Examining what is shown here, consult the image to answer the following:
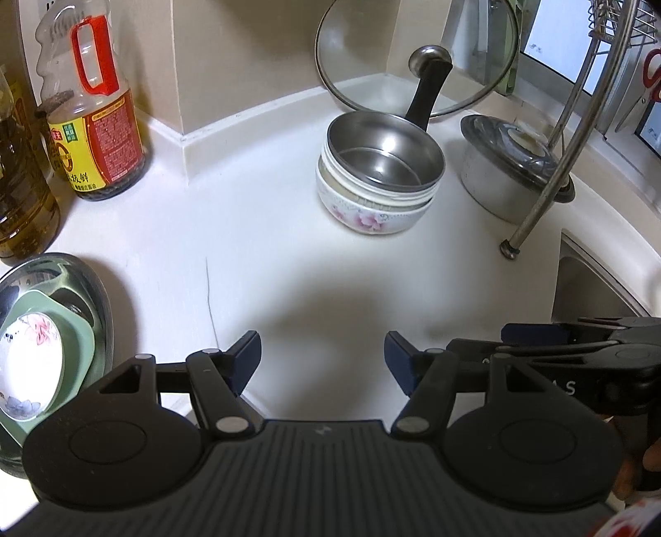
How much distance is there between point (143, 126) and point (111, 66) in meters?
0.132

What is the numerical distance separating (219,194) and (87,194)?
177 mm

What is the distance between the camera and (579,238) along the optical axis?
1.330ft

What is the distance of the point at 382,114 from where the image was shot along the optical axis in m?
0.292

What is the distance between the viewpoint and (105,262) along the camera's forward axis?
10.24 inches

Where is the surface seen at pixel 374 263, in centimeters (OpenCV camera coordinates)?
(5.1, 0.2, 30.3)

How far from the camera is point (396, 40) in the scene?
50.2 cm

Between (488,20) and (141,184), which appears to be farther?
(488,20)

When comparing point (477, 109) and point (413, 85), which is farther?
point (413, 85)

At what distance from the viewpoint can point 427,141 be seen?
0.926 ft

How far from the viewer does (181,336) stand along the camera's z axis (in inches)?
8.99

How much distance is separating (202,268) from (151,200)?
0.417 ft

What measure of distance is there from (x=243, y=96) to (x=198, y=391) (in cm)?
36.9

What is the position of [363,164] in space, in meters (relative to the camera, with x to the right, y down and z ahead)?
(0.045, -0.106, 0.324)

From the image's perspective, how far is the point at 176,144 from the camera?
30.9 centimetres

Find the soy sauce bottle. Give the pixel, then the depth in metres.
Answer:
[97,123], 0.239 metres

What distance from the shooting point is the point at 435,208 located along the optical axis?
0.372m

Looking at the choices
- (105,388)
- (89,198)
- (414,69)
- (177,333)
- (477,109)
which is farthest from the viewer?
(477,109)
